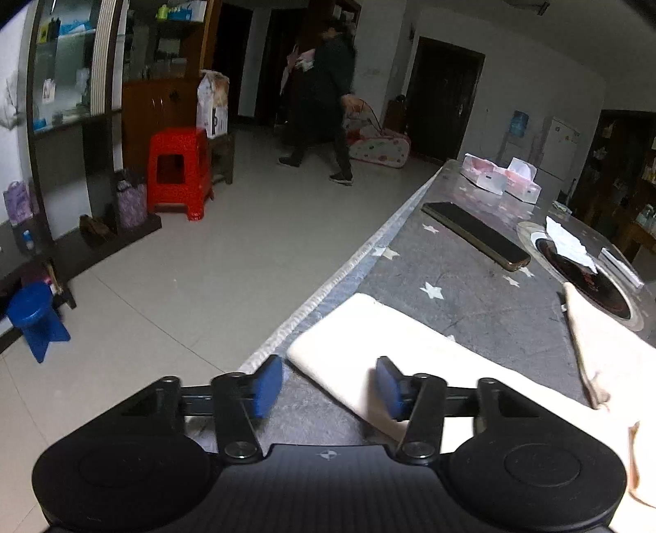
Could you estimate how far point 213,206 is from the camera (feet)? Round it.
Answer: 6
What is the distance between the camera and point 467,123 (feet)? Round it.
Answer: 13
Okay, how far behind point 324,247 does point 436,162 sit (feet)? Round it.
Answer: 8
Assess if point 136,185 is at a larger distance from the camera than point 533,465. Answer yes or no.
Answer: yes
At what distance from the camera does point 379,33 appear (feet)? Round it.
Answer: 10
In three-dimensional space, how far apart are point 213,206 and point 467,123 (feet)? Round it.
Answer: 13
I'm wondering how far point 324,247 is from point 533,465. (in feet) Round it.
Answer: 5
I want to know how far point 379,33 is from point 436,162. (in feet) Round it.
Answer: 7
